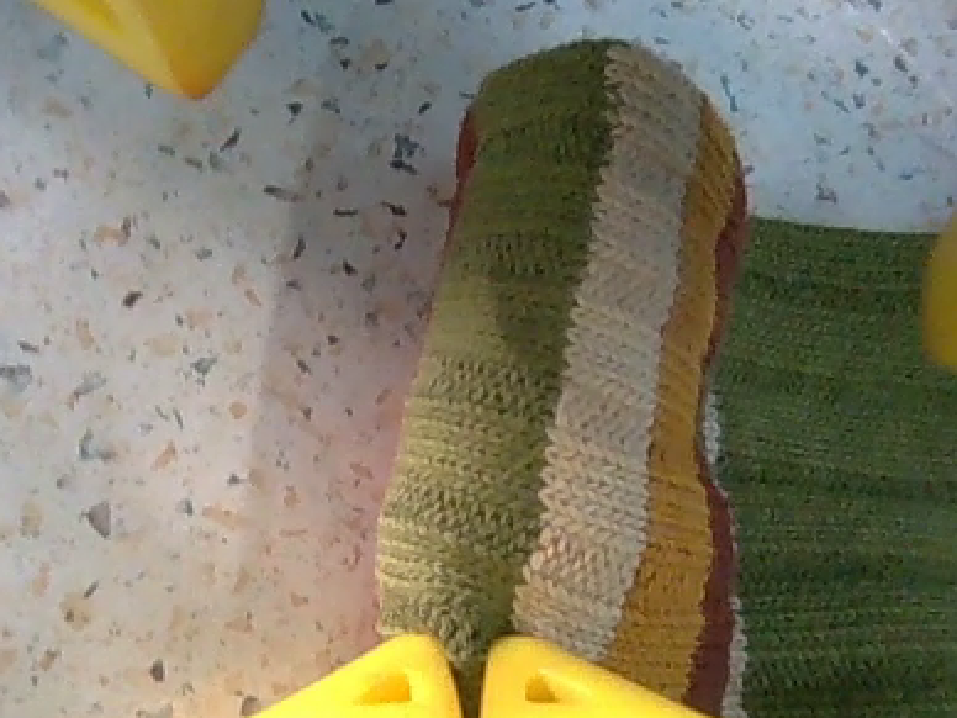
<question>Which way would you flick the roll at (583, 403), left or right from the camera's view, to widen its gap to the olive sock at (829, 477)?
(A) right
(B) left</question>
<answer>(B) left</answer>
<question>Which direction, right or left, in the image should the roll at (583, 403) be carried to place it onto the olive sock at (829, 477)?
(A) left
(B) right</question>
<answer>(B) right</answer>
